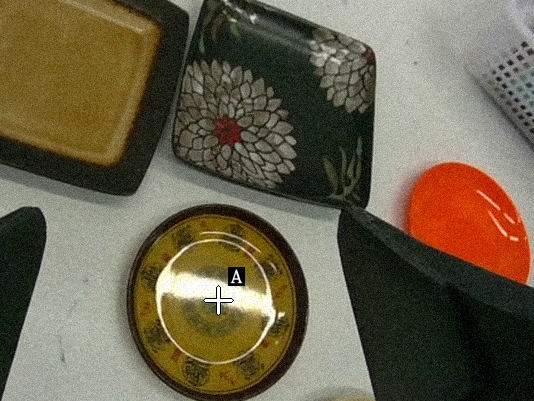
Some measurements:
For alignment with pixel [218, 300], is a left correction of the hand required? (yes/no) No
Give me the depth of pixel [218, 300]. 38.6cm from the camera.
